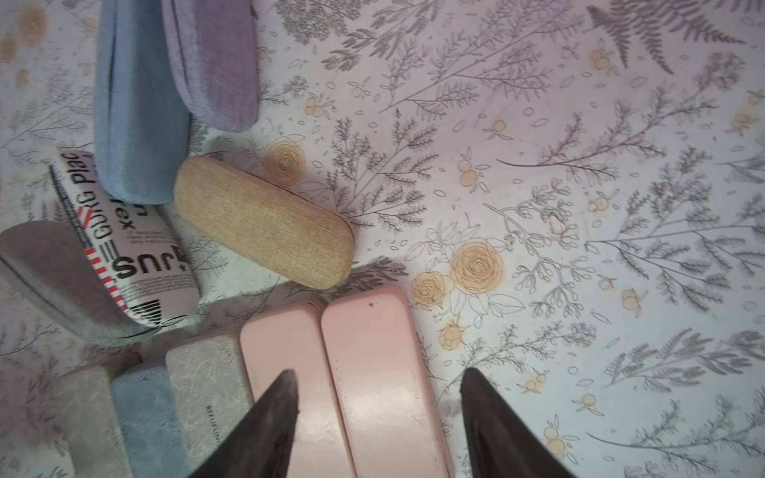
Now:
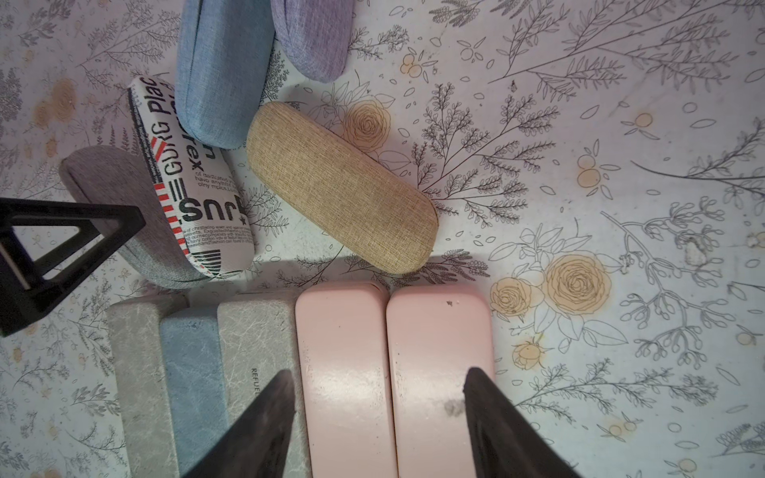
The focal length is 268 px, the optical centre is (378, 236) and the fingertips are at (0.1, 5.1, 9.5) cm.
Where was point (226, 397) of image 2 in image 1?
[185, 442]
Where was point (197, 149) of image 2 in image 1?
[127, 210]
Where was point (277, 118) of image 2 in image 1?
[197, 171]
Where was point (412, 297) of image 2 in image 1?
[340, 306]
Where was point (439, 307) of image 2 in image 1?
[363, 310]
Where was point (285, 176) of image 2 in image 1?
[212, 220]
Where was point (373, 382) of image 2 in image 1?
[320, 392]
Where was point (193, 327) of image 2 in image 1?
[144, 380]
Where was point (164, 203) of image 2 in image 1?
[97, 266]
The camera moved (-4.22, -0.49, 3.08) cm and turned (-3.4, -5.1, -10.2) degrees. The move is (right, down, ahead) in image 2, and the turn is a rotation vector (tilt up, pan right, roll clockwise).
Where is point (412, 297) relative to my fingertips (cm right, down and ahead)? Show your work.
Match in image 1: (340, 306)
Lens distortion: small
With the camera's turn undone = (340, 306) rotated by (3.4, 5.1, 10.2) degrees = (354, 283)
Parallax in x = 354 - 412 = -58 px
Pixels from centre = 354 - 378 = -24 px
Depth = (focal length × move right - pixels from centre × move ahead) / parallax = (268 × (-4.22) - (-24) × 3.08) / (-58) = (-1130.96 - (-73.92)) / (-58) = -1057.04 / (-58) = 18.2 cm
Right of the camera ≈ 2.3 cm
Down from the camera ≈ 3.9 cm
Offset = (right, down, depth) - fingertips = (2.3, 3.9, 18.2) - (0.1, 5.1, 9.5) = (2.2, -1.2, 8.7) cm
Would closing now pinch that exact spot? no
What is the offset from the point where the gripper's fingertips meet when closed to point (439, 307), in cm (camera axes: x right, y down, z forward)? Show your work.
Match in image 1: (363, 310)
Lens distortion: small
With the camera's turn undone = (363, 310) rotated by (3.4, 5.1, 10.2) degrees = (376, 291)
Parallax in x = 376 - 439 = -63 px
Pixels from centre = 376 - 378 = -2 px
Depth = (focal length × move right - pixels from centre × move ahead) / parallax = (268 × (-4.22) - (-2) × 3.08) / (-63) = (-1130.96 - (-6.16)) / (-63) = -1124.8 / (-63) = 17.9 cm
Right of the camera ≈ 4.1 cm
Down from the camera ≈ 4.4 cm
Offset = (right, down, depth) - fingertips = (4.1, 4.4, 17.9) - (0.1, 5.1, 9.5) = (4.0, -0.7, 8.4) cm
Would closing now pinch that exact spot? no
